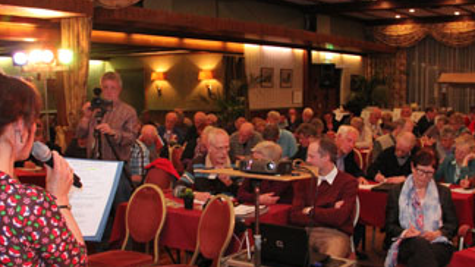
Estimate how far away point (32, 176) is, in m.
7.22
